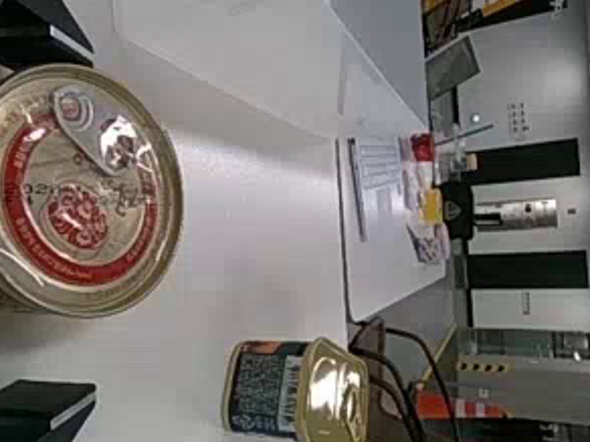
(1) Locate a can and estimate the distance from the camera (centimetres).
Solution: (x=75, y=190), 13 cm
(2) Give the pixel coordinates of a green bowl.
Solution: not in view
